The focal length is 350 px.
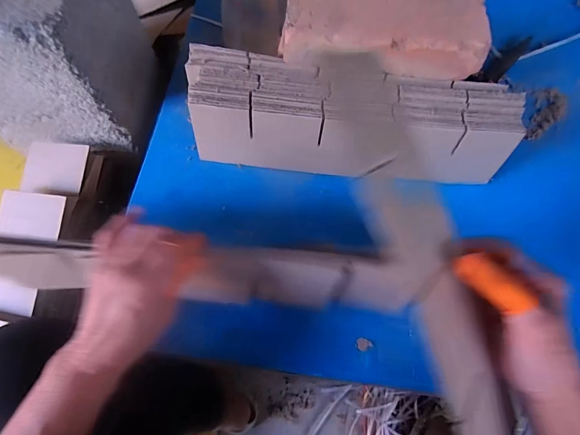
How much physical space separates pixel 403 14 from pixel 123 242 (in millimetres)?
402

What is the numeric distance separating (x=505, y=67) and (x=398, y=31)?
29.7 centimetres

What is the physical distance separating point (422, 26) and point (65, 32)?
410 mm

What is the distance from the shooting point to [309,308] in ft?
1.30

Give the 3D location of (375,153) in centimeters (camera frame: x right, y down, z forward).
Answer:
(11.3, -8.4, 45.5)

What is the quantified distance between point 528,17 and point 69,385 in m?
0.86

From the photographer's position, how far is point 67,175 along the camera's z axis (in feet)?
1.72

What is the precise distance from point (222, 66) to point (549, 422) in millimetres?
477

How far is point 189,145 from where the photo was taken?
0.51m

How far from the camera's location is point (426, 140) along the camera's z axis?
44.3 centimetres

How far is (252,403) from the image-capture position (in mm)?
647

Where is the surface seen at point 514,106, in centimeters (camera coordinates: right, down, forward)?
(29.2, -14.4, 45.0)

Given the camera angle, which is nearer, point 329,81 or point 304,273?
point 304,273

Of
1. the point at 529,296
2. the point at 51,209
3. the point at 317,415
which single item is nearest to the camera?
the point at 529,296

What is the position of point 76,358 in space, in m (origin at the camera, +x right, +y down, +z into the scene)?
(-0.168, 0.111, 0.272)

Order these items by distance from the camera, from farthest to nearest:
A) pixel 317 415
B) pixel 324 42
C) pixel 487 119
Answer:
pixel 317 415, pixel 487 119, pixel 324 42

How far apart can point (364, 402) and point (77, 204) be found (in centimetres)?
61.5

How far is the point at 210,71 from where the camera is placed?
43.9 centimetres

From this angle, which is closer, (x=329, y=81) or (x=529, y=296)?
(x=529, y=296)

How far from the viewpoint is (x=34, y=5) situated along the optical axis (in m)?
0.38

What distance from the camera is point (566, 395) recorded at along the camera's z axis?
240 millimetres

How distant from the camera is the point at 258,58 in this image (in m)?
0.45

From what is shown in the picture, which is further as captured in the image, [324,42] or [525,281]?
[324,42]
